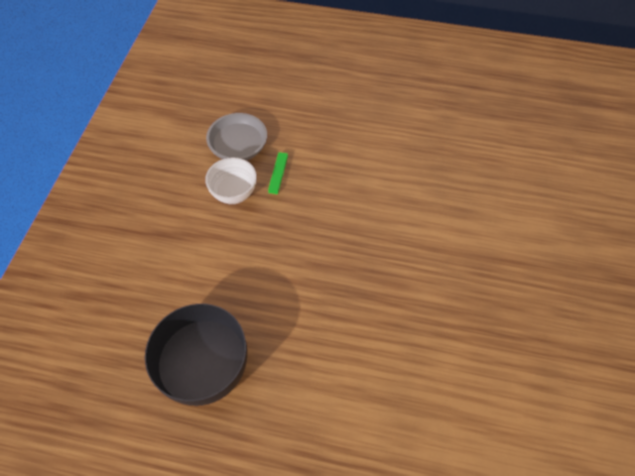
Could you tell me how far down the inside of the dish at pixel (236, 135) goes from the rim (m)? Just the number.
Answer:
0.012
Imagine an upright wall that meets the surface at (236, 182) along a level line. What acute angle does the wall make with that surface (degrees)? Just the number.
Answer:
90
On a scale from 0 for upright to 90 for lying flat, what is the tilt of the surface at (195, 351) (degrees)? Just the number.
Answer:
90
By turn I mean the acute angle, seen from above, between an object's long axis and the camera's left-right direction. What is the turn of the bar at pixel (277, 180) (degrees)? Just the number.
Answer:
80
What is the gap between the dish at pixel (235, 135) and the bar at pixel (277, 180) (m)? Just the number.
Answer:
0.022
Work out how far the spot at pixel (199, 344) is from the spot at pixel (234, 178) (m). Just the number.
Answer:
0.234
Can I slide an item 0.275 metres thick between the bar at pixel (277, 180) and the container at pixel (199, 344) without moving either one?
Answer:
No
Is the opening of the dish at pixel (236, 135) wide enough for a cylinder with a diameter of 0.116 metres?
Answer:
No
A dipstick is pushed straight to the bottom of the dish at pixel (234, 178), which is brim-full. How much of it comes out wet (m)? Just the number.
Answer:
0.025
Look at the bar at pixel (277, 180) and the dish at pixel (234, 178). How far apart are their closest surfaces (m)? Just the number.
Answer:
0.018
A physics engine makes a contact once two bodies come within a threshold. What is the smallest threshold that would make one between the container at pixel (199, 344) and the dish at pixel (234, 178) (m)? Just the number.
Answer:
0.150
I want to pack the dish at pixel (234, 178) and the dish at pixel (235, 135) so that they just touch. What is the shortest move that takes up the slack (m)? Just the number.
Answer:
0.011
